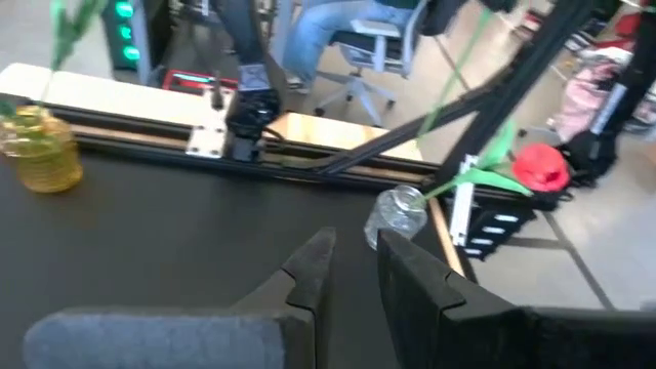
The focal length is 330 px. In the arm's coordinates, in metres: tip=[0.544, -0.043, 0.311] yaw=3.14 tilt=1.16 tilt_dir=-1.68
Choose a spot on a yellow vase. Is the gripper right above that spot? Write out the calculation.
Yellow vase: at (37, 139)
Spot straight below the gripper: below the image
Error right in the image ≈ -0.308 m
Error up in the image ≈ 0.247 m
Image right, in the arm's axes = (cos(yaw), sin(yaw)) = (cos(3.14), sin(3.14)) = (-1.000, 0.002)
Image up, in the arm's axes = (-sin(yaw), cos(yaw)) = (-0.002, -1.000)
Move = error right · image right + error up · image up = -0.308 · (-1.000, 0.002) + 0.247 · (-0.002, -1.000) = (0.308, -0.248) m
Goal = tip + move = (0.544, -0.043) + (0.308, -0.248) = (0.852, -0.291) m
Length of the move = √(0.308² + (-0.248)²) = 0.395 m
Lined up (within 0.02 m)? 0.395 ≥ 0.02, so no
